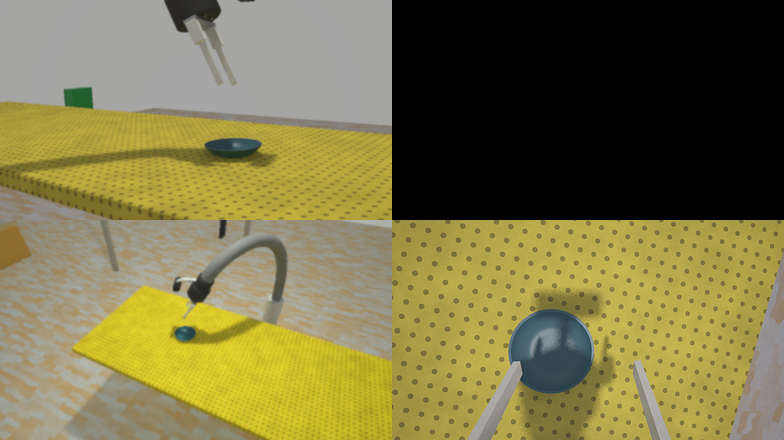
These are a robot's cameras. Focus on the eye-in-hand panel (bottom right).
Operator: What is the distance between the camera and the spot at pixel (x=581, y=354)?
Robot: 25.3 cm or so.
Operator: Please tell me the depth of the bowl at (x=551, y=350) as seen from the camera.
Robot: Close to 25.4 cm.
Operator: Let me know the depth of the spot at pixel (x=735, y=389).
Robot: Looks like 28.0 cm.
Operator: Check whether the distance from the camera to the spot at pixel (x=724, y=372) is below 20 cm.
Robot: no
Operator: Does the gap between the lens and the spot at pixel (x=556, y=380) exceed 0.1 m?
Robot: yes
